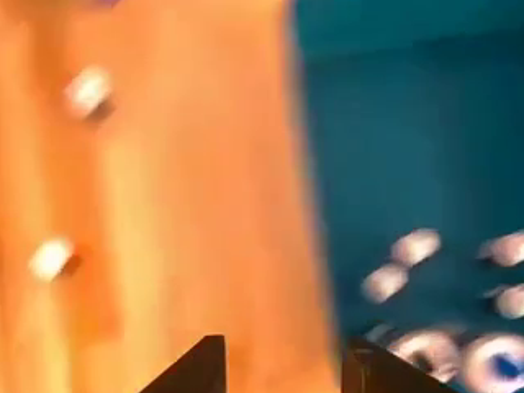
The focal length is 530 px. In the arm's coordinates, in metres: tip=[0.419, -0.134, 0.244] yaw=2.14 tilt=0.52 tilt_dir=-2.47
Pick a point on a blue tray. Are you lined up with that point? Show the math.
Blue tray: at (475, 298)
Going straight down, the gripper lands at: (274, 351)
Error right in the picture ≈ 0.134 m
Error up in the picture ≈ 0.034 m
Picture right, in the arm's axes = (cos(yaw), sin(yaw)) = (cos(2.14), sin(2.14)) = (-0.539, 0.842)
Picture up, in the arm's axes = (-sin(yaw), cos(yaw)) = (-0.842, -0.539)
Move = error right * picture right + error up * picture up = 0.134 * (-0.539, 0.842) + 0.034 * (-0.842, -0.539) = (-0.101, 0.095) m
Goal = tip + move = (0.419, -0.134) + (-0.101, 0.095) = (0.318, -0.039) m
Distance to move = sqrt((-0.101)^2 + 0.095^2) = 0.139 m
Lined up (within 0.02 m)? 0.139 >= 0.02, so no
